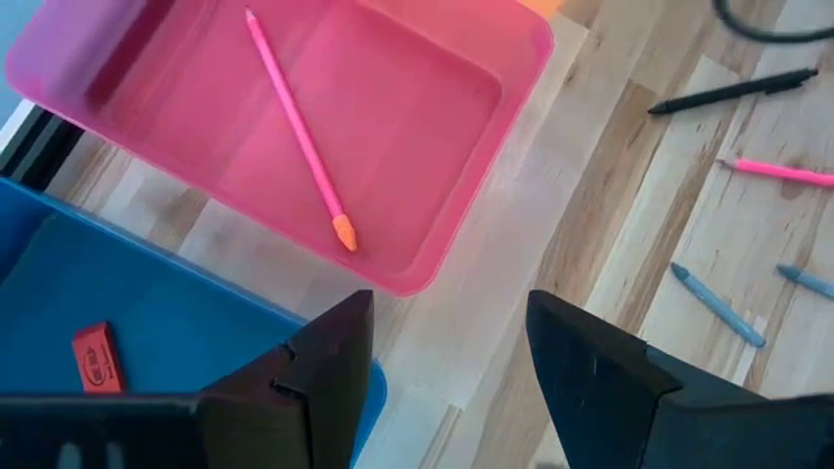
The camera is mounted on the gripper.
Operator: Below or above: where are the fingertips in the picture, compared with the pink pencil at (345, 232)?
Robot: below
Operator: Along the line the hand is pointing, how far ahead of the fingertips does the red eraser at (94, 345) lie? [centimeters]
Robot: 12.7 cm
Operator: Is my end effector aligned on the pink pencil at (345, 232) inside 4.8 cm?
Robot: no
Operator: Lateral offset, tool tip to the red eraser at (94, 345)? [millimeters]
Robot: left: 216 mm
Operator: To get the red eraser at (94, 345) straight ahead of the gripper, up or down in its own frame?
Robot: down
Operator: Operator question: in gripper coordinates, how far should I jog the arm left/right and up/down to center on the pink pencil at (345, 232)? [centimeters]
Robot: left: 6.0 cm and down: 3.7 cm
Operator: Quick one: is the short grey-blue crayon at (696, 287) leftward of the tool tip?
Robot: no
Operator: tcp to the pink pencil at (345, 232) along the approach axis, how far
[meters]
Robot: 0.170 m
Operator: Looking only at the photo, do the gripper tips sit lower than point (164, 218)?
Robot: yes
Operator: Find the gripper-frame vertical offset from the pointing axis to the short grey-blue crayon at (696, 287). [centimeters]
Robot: down: 8.3 cm
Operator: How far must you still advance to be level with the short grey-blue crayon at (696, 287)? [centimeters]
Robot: 18.0 cm
